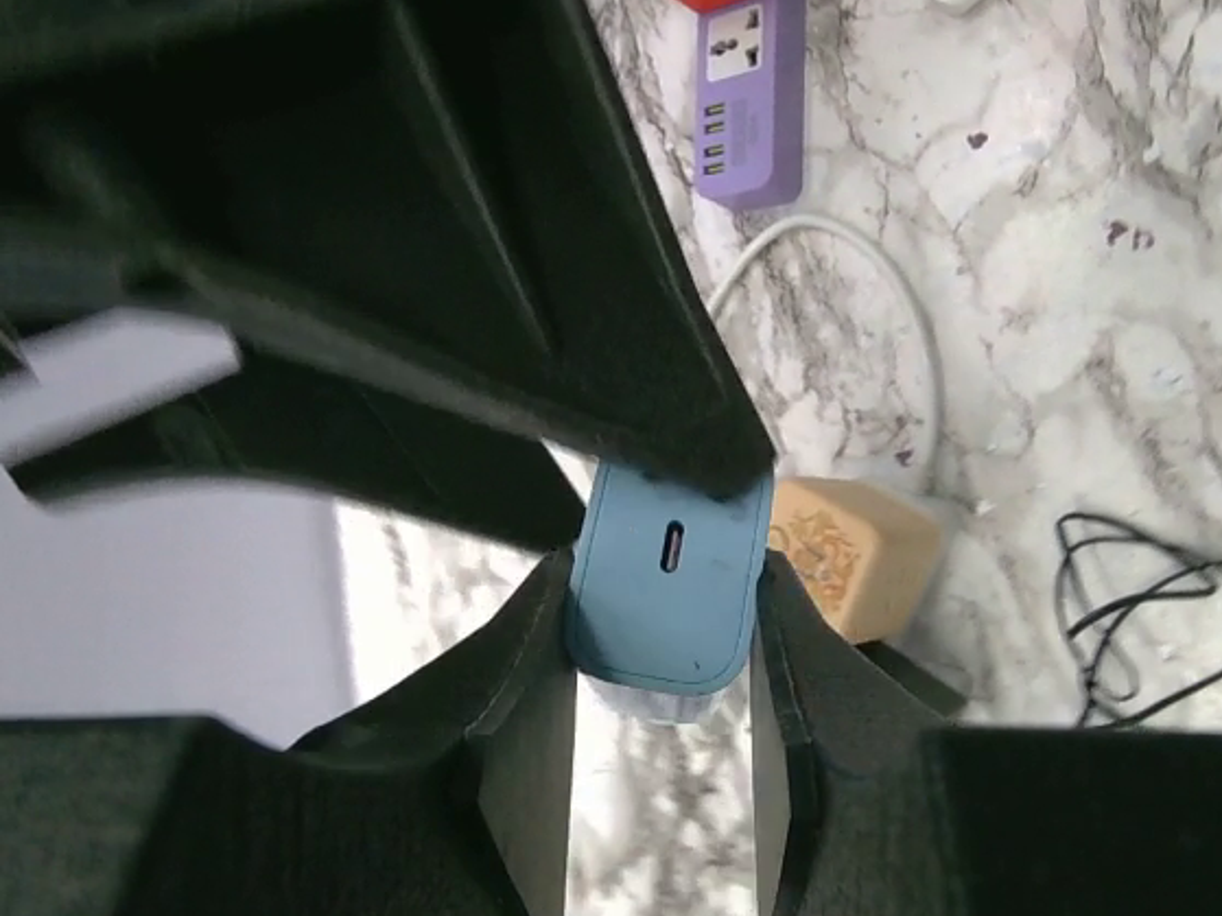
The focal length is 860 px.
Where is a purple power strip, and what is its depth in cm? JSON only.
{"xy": [750, 71], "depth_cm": 43.7}
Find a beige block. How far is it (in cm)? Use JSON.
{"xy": [866, 547], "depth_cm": 33.2}
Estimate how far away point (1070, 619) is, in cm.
37.6
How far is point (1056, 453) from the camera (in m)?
0.380
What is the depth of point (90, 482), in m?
0.178
